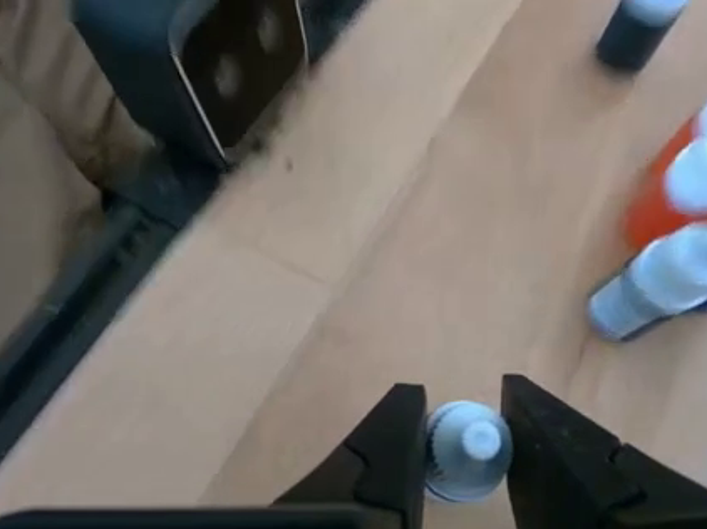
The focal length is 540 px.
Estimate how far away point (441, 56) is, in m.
0.178
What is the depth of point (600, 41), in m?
0.179
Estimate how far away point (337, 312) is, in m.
0.146
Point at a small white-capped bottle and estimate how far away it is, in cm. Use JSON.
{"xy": [672, 277], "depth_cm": 12.0}
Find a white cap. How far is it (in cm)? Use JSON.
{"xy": [468, 436], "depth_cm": 8.8}
